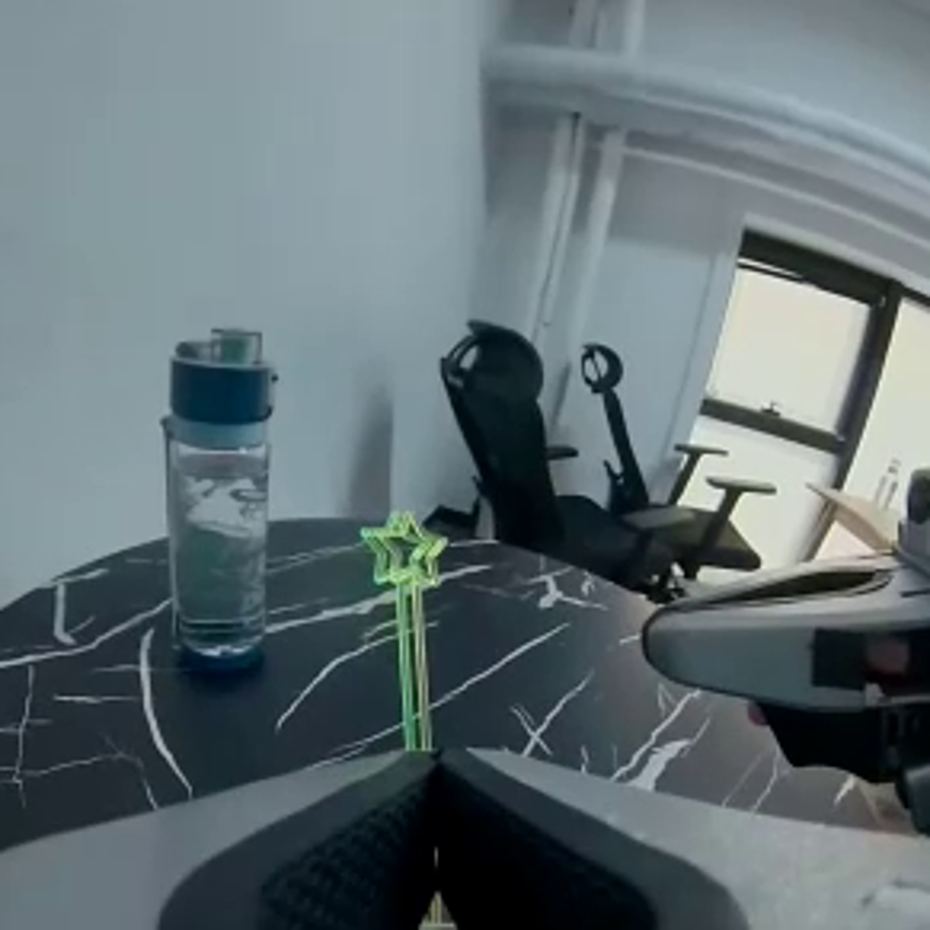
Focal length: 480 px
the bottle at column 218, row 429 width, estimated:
6.6 centimeters.
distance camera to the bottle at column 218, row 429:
28.9 centimeters.
